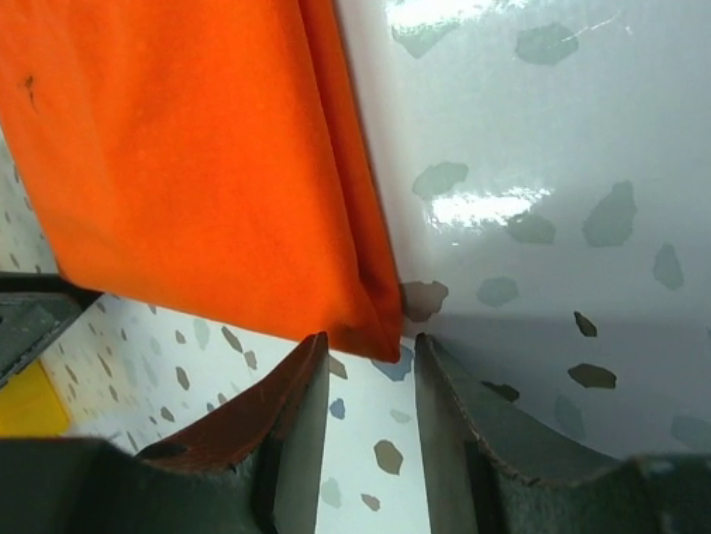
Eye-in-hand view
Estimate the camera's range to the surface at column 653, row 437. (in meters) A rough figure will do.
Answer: 0.11 meters
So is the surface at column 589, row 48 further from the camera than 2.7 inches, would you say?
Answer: yes
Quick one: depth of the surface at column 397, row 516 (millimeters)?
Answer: 194 millimeters
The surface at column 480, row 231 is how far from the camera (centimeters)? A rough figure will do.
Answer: 12 centimeters
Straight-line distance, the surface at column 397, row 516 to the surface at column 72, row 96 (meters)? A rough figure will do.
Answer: 0.18 meters
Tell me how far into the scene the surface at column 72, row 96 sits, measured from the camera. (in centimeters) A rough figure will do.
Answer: 19 centimeters
